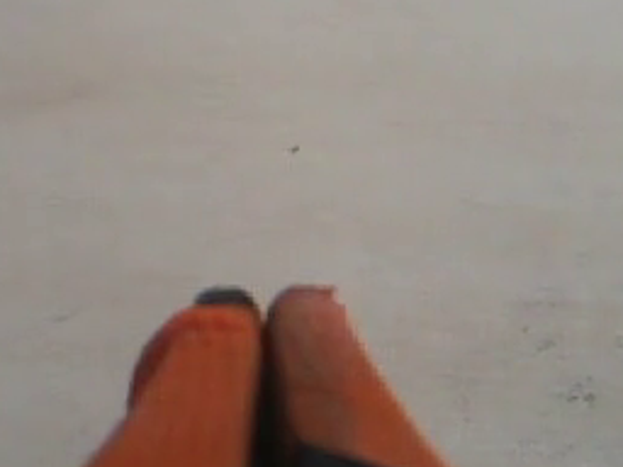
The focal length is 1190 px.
What's the distance from my viewpoint to pixel (315,27), in m?
Answer: 0.581 metres
Determine the additional camera distance of pixel (18,259) over pixel (159,441). Give it in m.
Answer: 0.329 metres
Depth of pixel (49,232) from the viewer, in m?
Answer: 0.430 metres
Identify the one closer to the camera: pixel (227,161) or pixel (434,59).
Answer: pixel (227,161)
Find the depth of pixel (205,154). Give it in m.
Answer: 0.482 metres
How far off is pixel (49,232) from pixel (315,27), in m?
Answer: 0.205 metres
